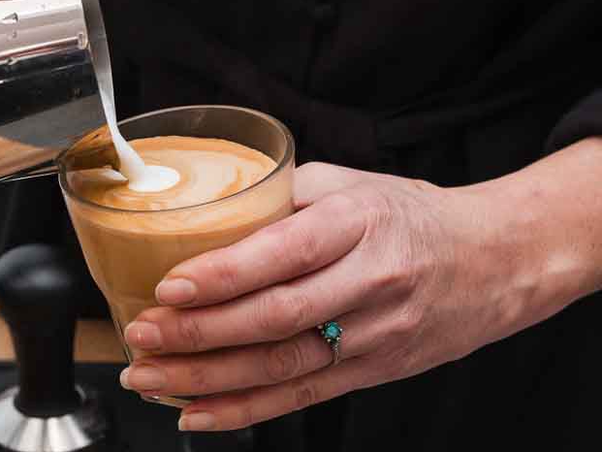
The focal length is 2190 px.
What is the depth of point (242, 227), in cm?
78.7
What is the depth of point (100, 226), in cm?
79.1
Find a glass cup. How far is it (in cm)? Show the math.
Position in the image: (176, 229)
Opposite edges: (98, 284), (278, 121)
Apparent span = sqrt((278 - 98)^2 + (284 - 121)^2) = 243 px
Real span: about 8.8 cm
Depth = focal length * real span / apparent span = 2190 * 8.8 / 243 = 79.3 cm
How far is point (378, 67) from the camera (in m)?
0.984
